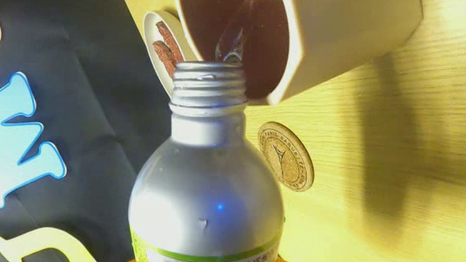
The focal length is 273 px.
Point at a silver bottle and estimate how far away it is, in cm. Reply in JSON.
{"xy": [205, 202], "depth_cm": 8.7}
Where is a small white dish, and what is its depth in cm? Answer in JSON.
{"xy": [163, 48], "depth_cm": 44.3}
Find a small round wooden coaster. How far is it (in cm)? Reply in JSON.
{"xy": [286, 156], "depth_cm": 35.9}
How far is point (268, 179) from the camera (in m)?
0.099
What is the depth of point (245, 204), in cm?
8.9
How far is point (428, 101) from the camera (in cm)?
14.4
